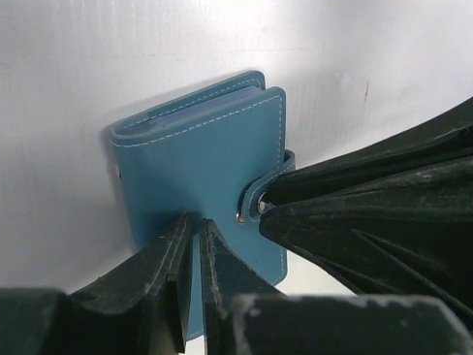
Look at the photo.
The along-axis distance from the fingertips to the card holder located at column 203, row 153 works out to 0.018m.
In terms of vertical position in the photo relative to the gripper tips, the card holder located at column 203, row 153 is further up.
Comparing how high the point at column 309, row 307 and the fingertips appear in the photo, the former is lower.
